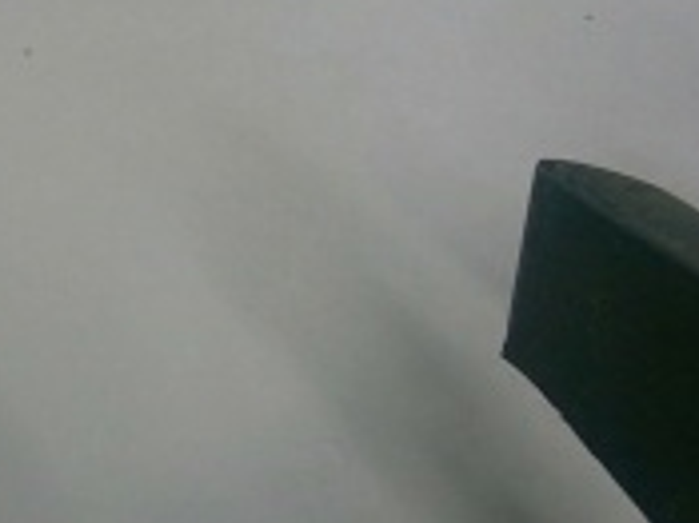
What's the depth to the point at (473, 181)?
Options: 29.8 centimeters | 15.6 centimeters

15.6 centimeters

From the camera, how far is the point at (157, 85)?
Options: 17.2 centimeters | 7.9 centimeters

17.2 centimeters

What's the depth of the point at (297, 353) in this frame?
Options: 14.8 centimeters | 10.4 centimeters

14.8 centimeters

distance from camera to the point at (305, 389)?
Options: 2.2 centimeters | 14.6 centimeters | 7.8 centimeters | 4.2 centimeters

14.6 centimeters

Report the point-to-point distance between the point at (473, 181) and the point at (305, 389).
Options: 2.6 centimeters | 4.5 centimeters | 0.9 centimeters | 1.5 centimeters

4.5 centimeters

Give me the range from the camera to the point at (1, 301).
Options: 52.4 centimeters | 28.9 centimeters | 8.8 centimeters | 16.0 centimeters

16.0 centimeters

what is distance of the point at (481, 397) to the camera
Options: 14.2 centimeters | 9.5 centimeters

14.2 centimeters

